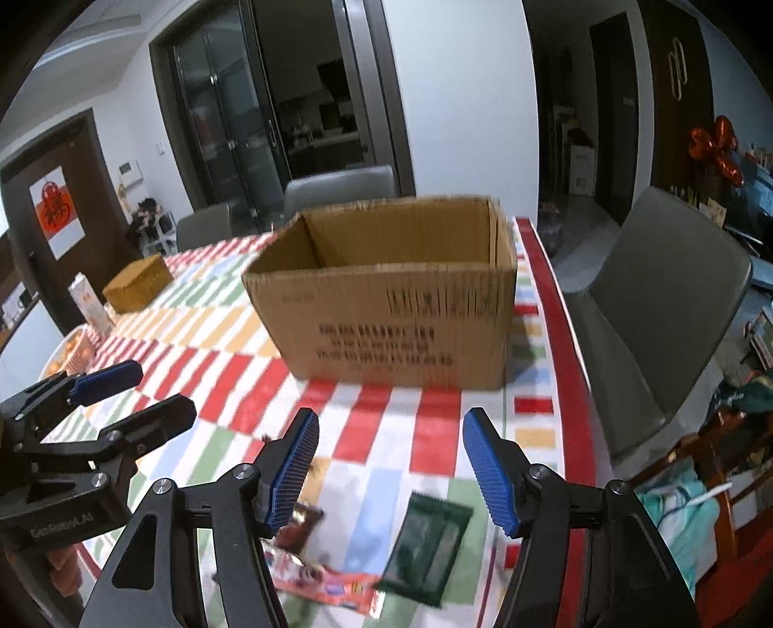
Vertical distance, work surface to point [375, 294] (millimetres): 128
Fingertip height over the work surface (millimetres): 141
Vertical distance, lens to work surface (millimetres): 255
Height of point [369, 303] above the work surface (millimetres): 119
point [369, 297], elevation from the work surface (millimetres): 125
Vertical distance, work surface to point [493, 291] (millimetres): 131
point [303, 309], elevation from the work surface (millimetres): 114
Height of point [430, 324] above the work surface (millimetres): 98
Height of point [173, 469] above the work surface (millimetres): 0
